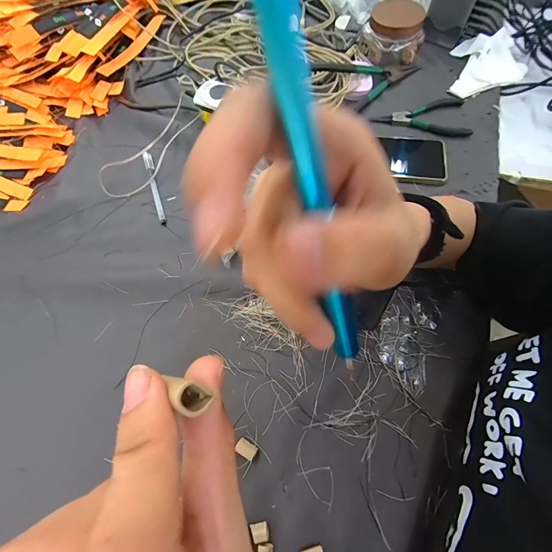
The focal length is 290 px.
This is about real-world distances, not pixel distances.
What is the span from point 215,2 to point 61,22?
0.933 ft

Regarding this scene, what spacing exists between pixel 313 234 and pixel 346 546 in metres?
0.300

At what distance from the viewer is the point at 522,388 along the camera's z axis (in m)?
0.221

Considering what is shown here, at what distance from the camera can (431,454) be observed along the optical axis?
267 mm

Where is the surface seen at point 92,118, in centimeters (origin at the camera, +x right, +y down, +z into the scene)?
(-31.5, -27.1, 49.8)

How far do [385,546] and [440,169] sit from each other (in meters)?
0.425

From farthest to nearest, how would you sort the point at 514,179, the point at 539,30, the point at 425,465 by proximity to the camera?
the point at 539,30, the point at 514,179, the point at 425,465

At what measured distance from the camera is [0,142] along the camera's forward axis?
0.454 meters

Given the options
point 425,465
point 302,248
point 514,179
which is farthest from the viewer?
point 514,179

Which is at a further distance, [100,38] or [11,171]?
[100,38]

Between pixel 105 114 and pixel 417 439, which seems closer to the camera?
pixel 417 439

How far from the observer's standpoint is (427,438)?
272mm

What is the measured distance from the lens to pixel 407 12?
0.493 metres

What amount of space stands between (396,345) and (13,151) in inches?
24.40

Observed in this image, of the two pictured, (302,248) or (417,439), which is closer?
(302,248)

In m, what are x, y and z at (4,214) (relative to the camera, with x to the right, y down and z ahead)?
(-0.397, -0.090, 0.424)

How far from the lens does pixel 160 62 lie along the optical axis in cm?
55.5

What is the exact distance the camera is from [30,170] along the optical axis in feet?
1.471

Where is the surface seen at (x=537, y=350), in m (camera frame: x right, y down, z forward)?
(0.212, 0.060, 0.234)

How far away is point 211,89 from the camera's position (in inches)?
16.80

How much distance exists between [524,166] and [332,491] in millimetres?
497

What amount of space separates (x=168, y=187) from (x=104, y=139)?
0.168 meters

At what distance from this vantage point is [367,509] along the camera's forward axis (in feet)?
0.847
